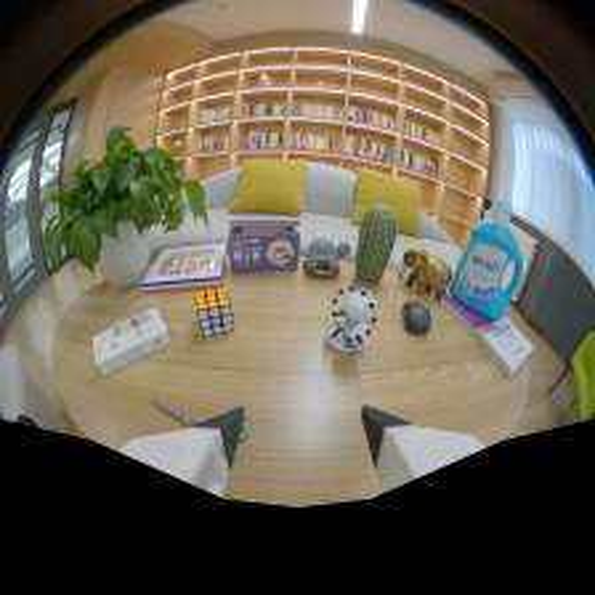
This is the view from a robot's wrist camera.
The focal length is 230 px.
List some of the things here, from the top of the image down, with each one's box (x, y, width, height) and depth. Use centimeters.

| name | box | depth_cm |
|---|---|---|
| yellow pillow | [228, 159, 80, 56] | 118.0 |
| yellow pillow | [351, 170, 71, 66] | 114.6 |
| blue detergent bottle | [452, 199, 71, 122] | 41.1 |
| green cactus | [356, 205, 42, 79] | 45.5 |
| purple box | [228, 220, 72, 54] | 50.9 |
| book | [141, 244, 85, 48] | 51.1 |
| gold elephant figurine | [404, 250, 48, 53] | 47.1 |
| rubik's cube | [197, 287, 37, 50] | 33.7 |
| white figurine | [327, 287, 50, 69] | 34.0 |
| black computer mouse | [401, 300, 29, 35] | 38.7 |
| white box | [93, 308, 77, 67] | 28.3 |
| green-handled scissors | [151, 396, 99, 48] | 22.8 |

